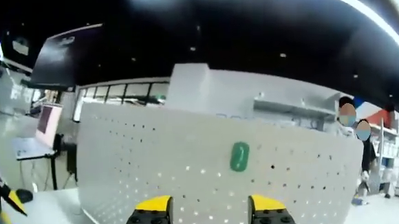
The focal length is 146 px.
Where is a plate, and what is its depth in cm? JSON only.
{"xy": [159, 165], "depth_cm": 23.8}
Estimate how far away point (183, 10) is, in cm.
159.8
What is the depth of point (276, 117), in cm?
241.0
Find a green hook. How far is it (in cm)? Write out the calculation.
Pixel: (239, 157)
Edge pixels: (237, 171), (241, 141)
Size in the image = √((241 − 237)² + (171 − 141)²) = 30 px
Actual size ≈ 4.5 cm
Distance from the camera = focal length × actual size ÷ size in the image = 146 × 4.5 ÷ 30 = 21.9 cm
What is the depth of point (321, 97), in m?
2.247
